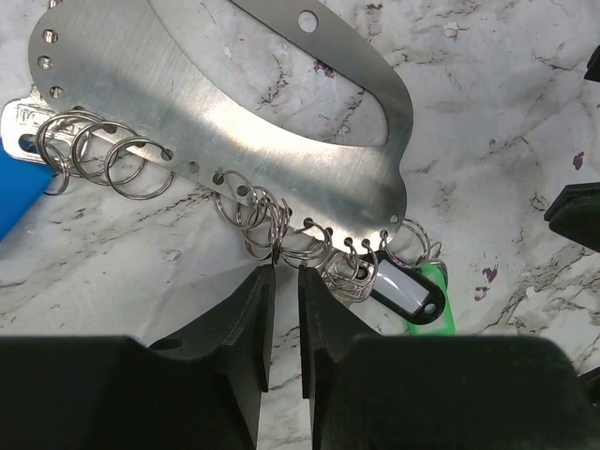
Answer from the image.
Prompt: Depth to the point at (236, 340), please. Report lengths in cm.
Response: 7.4cm

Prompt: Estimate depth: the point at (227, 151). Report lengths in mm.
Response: 142mm

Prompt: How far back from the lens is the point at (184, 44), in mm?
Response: 131mm

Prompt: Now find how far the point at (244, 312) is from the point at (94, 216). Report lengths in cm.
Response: 7.7cm

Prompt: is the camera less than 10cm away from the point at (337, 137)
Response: No

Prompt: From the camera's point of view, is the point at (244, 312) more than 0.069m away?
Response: Yes

